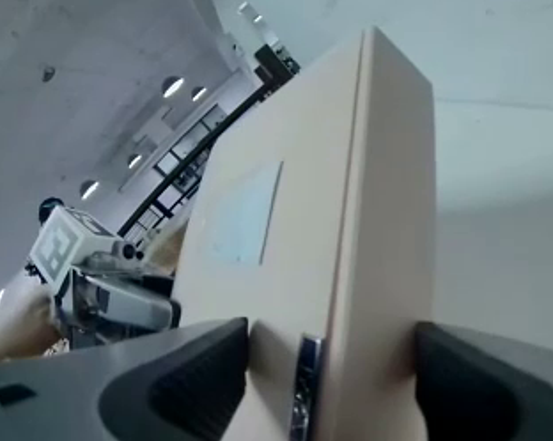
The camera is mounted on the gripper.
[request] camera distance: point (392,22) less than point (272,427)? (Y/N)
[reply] N
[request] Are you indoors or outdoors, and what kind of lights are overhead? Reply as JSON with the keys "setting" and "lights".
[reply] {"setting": "indoors", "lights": "round hanging lamps"}
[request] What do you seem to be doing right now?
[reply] Gripping and handling a box
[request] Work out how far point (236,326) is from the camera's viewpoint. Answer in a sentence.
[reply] It's 5 in away.
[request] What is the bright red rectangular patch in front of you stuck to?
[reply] The rectangular patch is pale blue, not bright red, and it's on the flat beige face in front of you.
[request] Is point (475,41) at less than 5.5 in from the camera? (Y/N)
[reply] N
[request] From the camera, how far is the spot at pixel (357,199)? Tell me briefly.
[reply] Approximately 4 in.
